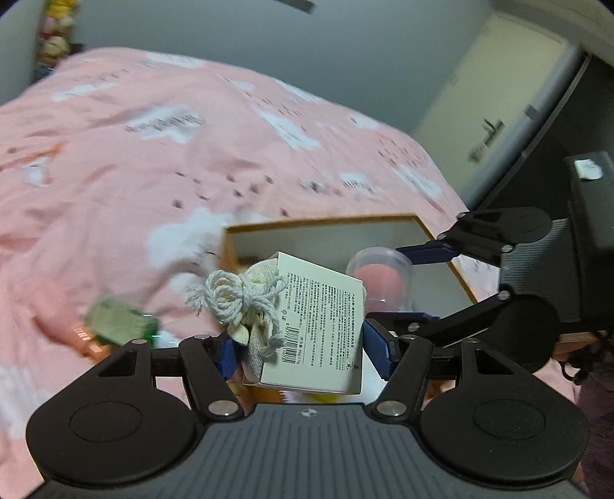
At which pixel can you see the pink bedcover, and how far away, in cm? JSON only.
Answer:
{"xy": [154, 173], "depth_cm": 37.4}

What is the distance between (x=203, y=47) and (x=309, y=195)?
6.009 feet

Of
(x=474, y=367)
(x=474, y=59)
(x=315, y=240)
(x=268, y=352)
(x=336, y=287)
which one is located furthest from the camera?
(x=474, y=59)

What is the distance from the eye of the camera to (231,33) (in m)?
1.492

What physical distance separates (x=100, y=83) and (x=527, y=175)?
251.8 cm

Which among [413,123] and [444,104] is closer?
[444,104]

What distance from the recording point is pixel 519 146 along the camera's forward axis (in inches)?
66.11

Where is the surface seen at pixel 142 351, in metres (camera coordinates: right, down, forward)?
(-0.056, 0.032, 0.080)

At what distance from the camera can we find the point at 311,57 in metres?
1.805

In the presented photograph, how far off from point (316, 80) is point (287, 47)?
0.380 m

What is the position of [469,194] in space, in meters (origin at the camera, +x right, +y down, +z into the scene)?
(1.335, -0.509, 2.058)

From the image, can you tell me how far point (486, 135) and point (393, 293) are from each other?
2406mm

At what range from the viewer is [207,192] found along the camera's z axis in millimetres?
447

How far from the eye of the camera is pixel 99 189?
304 millimetres

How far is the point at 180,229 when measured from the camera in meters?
0.338

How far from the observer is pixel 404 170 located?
3.354 ft

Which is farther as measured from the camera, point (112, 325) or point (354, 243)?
point (354, 243)

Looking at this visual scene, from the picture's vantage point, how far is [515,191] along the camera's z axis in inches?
69.01
